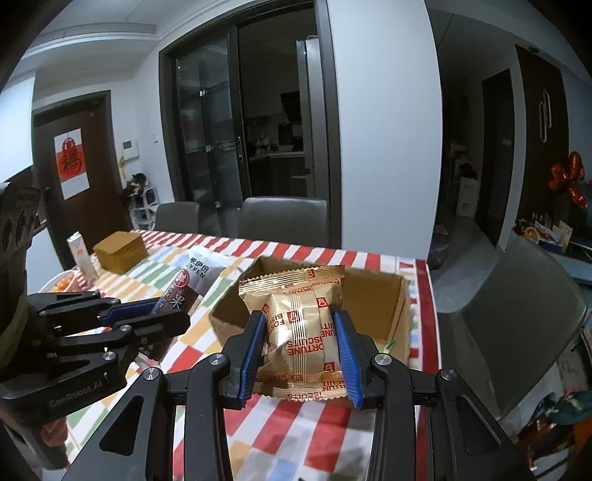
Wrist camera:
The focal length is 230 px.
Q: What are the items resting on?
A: A table with a colourful patterned tablecloth
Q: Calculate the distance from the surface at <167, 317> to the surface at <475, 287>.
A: Approximately 80.7 inches.
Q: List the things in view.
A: Black grippers, two snack packages, an open cardboard box, a brown block, a white bottle, a table, chairs, doors and a red-and-white poster.
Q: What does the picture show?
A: Black grippers hold snack packages over a dining table with a striped and checked tablecloth, with an open cardboard box on it.
